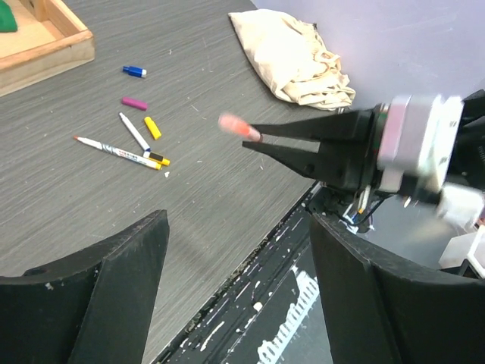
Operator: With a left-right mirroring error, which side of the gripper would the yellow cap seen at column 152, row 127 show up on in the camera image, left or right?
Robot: Right
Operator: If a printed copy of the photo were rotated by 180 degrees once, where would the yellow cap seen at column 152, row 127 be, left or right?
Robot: Right
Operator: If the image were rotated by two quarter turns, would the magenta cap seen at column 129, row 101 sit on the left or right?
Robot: Right
